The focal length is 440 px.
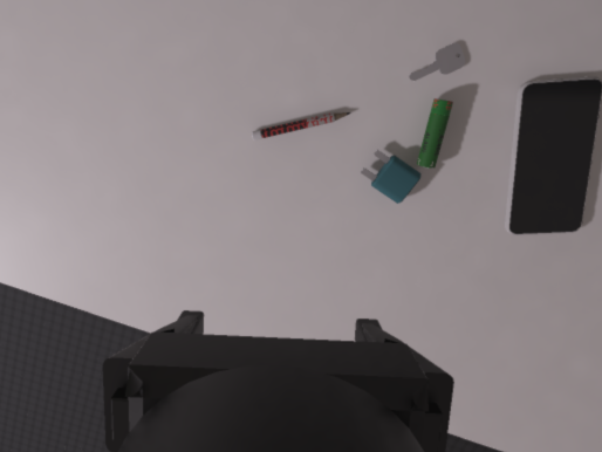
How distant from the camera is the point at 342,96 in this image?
0.43m

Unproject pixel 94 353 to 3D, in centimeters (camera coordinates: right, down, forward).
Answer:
(-67.8, 41.7, 139.9)

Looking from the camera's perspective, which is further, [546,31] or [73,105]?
[73,105]

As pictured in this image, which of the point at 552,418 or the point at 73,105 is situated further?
the point at 552,418

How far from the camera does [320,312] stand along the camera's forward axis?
0.51 meters

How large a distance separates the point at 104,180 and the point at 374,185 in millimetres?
291

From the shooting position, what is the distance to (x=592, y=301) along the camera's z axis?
1.639 feet

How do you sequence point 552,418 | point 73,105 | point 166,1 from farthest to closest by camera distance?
point 552,418, point 73,105, point 166,1

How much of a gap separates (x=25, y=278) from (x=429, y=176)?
1.583 feet

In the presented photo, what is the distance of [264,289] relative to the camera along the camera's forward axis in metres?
0.51

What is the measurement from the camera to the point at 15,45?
42.6 cm

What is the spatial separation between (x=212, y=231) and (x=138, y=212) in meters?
0.09

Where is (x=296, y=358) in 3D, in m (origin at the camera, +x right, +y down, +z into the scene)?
(-0.001, 0.029, 0.095)

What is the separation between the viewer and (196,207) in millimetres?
477

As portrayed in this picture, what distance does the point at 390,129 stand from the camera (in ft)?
1.46

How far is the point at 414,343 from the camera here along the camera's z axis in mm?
524

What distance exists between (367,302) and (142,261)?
0.27m
